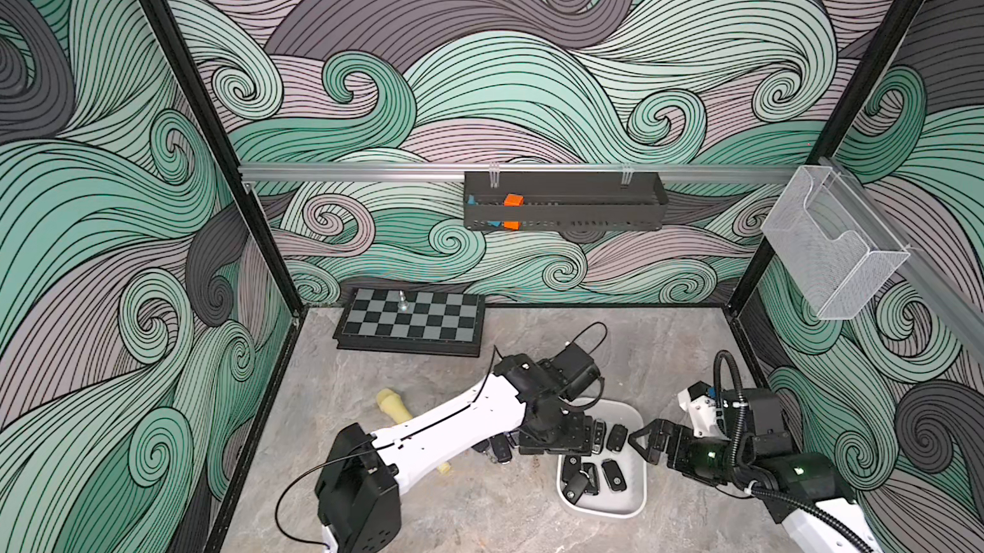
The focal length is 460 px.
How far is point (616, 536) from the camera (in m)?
0.858
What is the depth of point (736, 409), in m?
0.585
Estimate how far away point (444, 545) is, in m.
0.844
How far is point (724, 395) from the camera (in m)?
0.600
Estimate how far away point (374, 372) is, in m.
1.100
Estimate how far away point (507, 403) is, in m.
0.545
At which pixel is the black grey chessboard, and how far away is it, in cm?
(406, 321), 115.4 cm
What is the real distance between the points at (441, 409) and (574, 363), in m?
0.208
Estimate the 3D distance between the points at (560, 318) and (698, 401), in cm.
55.1
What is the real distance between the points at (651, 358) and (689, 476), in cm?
48.5
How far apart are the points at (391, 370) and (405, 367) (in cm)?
3.4
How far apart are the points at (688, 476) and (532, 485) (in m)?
0.329
